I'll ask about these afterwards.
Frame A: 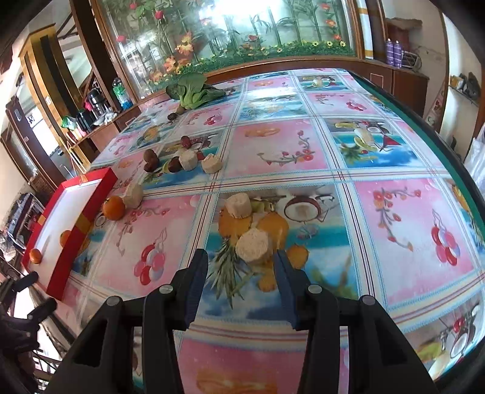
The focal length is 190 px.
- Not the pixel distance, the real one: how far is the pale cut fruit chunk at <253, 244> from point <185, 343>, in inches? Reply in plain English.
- From the pale cut fruit chunk at <253, 244> to point <185, 343> it is 3.5 inches.
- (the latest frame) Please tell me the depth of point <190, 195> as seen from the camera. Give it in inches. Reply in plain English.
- Point <190, 195> is at a depth of 8.1 inches.
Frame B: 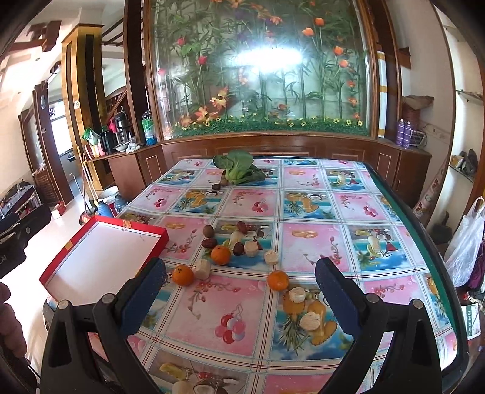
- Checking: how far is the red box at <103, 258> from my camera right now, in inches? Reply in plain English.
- The red box at <103, 258> lies at roughly 12.0 inches from the camera.
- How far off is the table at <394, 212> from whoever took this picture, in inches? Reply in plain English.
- Seen from the camera, the table at <394, 212> lies at a depth of 14.2 inches.
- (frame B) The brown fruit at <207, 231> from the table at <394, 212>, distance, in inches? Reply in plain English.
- The actual distance between the brown fruit at <207, 231> and the table at <394, 212> is close to 18.1 inches.
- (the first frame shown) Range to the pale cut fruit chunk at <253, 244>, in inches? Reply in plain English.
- Measured from the camera, the pale cut fruit chunk at <253, 244> is 5.1 inches away.
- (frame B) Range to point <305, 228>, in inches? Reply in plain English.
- The estimated depth of point <305, 228> from the camera is 14.1 inches.
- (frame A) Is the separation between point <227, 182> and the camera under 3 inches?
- No.
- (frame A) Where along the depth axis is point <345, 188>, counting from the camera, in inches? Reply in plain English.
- The estimated depth of point <345, 188> from the camera is 6.2 inches.
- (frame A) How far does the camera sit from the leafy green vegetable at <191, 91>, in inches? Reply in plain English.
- The distance between the lens and the leafy green vegetable at <191, 91> is 15.6 inches.
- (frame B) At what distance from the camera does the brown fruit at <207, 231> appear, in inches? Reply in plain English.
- By my estimate, the brown fruit at <207, 231> is 13.9 inches from the camera.
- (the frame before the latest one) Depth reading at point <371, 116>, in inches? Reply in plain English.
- Point <371, 116> has a depth from the camera of 9.1 inches.
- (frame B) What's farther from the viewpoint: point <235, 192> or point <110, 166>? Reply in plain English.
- Of point <235, 192> and point <110, 166>, the one with the larger depth is point <110, 166>.
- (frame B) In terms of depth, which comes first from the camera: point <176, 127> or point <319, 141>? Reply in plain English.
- Between point <176, 127> and point <319, 141>, the lens is nearest to point <319, 141>.
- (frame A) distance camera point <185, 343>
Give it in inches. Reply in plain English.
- In camera coordinates, point <185, 343> has a depth of 4.0 inches.
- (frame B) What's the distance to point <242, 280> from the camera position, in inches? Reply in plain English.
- By my estimate, point <242, 280> is 10.7 inches from the camera.
